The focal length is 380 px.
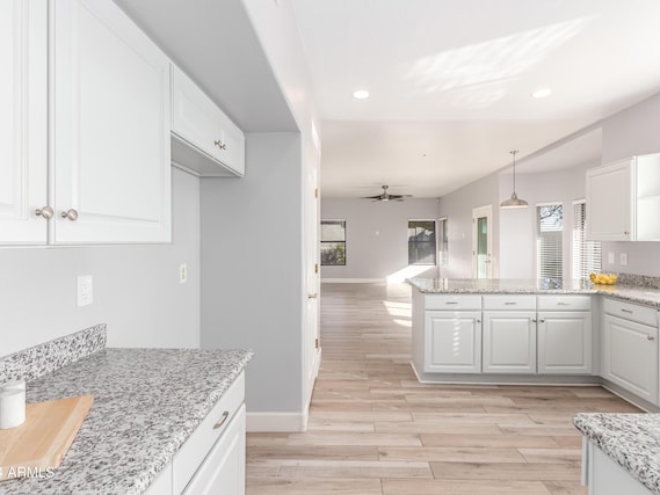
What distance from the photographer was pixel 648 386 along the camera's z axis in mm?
2726

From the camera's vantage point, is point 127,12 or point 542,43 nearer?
point 127,12

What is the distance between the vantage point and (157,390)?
1181 millimetres

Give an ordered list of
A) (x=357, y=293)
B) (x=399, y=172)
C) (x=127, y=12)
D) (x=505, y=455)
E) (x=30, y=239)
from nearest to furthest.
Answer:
(x=30, y=239) < (x=127, y=12) < (x=505, y=455) < (x=399, y=172) < (x=357, y=293)

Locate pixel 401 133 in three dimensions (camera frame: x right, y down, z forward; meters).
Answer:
(0.88, -1.39, 4.61)

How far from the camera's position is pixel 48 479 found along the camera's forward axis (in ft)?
2.44

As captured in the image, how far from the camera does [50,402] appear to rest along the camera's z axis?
1056mm

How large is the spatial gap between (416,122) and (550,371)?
9.20 feet

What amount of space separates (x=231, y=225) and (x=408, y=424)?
188 cm

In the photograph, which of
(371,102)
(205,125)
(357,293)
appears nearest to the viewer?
(205,125)

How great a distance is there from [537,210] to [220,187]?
6085 mm

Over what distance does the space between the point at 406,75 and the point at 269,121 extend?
1346 millimetres

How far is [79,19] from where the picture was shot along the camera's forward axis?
0.96 m

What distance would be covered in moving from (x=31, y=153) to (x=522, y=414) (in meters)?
3.25

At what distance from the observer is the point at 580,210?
5.91 m

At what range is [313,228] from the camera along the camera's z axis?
345cm

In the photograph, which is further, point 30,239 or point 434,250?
point 434,250

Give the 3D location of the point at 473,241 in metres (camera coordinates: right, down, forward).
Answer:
(3.21, -0.13, 8.35)

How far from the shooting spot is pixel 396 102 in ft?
11.8

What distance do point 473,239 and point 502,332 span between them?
5.34 metres

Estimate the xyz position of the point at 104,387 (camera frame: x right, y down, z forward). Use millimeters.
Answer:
(-700, 437, 1207)

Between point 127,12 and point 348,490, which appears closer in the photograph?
point 127,12

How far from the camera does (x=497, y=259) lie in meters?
6.87
